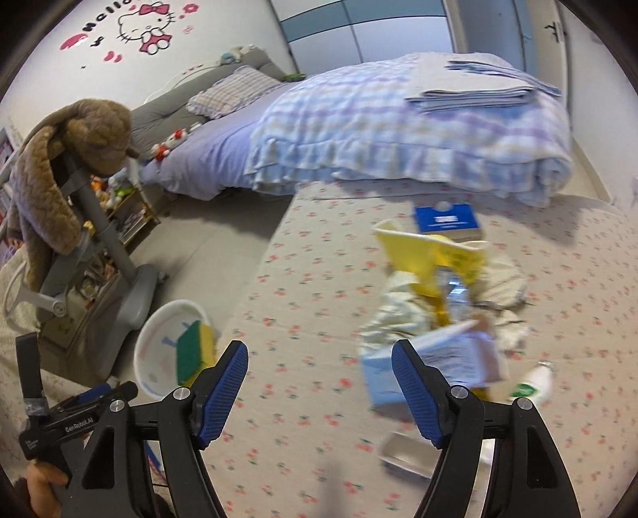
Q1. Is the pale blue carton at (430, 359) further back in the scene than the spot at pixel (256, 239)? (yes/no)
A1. no

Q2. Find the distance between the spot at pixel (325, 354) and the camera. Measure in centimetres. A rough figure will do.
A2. Roughly 26 cm.

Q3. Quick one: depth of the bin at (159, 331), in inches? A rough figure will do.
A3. That's 16 in.

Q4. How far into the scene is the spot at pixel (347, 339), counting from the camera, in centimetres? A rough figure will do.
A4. Roughly 27 cm from the viewpoint.

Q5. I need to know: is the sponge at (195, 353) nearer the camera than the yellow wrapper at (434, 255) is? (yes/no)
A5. no

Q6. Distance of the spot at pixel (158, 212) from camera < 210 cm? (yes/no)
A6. yes

